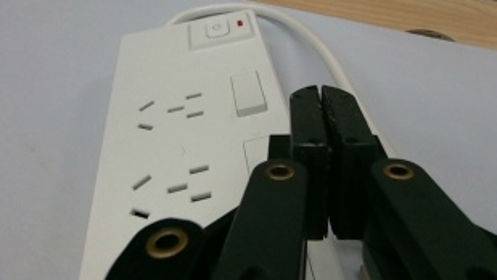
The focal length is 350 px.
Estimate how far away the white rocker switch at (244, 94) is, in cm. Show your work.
Physical size ≈ 1.2 cm
Opposite edges: (235, 96), (260, 91)
Size in pixels = √((260 − 235)² + (96 − 91)²) = 25 px
Distance from the camera = focal length × physical size / size in pixels = 350 × 1.2 / 25 = 16.8 cm
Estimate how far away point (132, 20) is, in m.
0.275
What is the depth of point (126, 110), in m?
0.169
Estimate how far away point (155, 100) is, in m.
0.172
